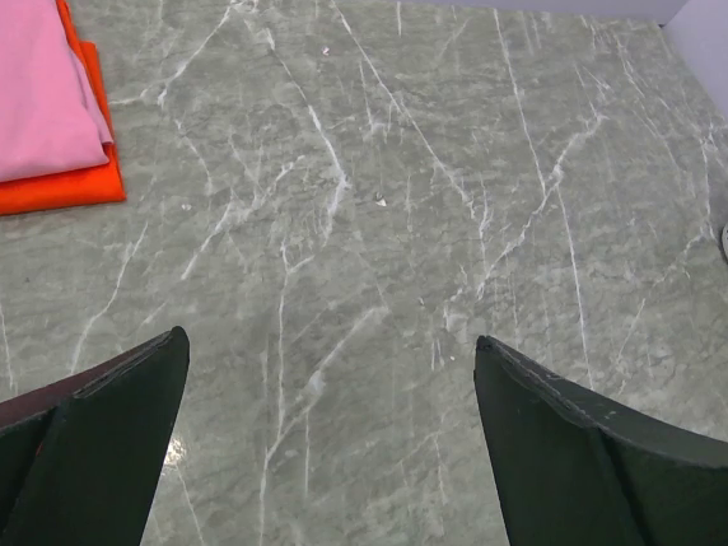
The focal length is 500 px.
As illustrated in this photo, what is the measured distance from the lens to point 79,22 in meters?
0.462

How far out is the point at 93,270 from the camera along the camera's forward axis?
1.191 feet

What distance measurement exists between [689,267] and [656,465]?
0.610m

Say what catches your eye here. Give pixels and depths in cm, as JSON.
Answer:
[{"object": "counter", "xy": [363, 168], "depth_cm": 48.8}]

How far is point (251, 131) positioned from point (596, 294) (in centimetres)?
37.6

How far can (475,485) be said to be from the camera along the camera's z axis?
38.0cm

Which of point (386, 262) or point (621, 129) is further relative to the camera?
point (621, 129)

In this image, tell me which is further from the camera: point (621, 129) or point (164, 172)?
point (621, 129)

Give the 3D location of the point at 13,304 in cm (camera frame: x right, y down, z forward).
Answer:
(-24.4, 2.2, 33.5)

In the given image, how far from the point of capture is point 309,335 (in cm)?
39.3

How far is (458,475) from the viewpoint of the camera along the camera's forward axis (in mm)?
380

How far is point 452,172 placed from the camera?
0.522 metres

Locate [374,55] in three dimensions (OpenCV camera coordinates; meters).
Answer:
(0.012, -0.246, 0.568)

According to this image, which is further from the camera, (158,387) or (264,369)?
(264,369)

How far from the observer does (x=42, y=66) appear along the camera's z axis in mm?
376

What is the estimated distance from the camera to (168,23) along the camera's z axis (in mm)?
495

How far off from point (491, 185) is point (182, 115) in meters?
0.315

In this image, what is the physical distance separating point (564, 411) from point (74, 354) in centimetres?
34.0
